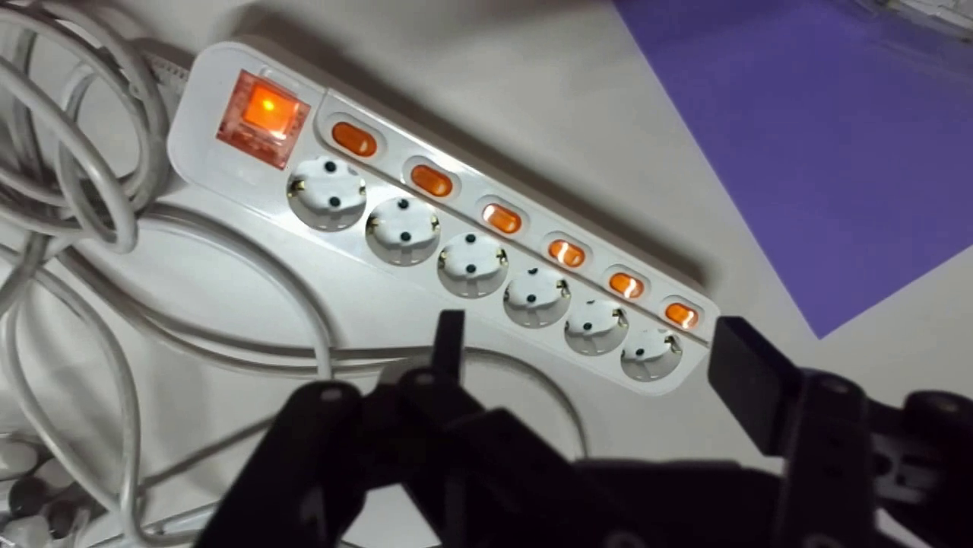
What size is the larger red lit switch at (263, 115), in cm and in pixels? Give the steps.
Real size: about 3.6 cm
Endpoints: (247, 153), (277, 84)
Size in pixels = sqrt((277 - 247)^2 + (153 - 84)^2) = 75 px
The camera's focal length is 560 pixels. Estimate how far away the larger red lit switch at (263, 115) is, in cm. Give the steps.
Distance = focal length * real size / size in pixels = 560 * 3.6 / 75 = 26.9 cm
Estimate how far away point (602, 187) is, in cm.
33.0
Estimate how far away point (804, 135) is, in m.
0.33
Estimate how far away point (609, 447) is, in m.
0.43
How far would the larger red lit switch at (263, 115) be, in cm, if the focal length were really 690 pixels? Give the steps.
Distance = focal length * real size / size in pixels = 690 * 3.6 / 75 = 33.1 cm
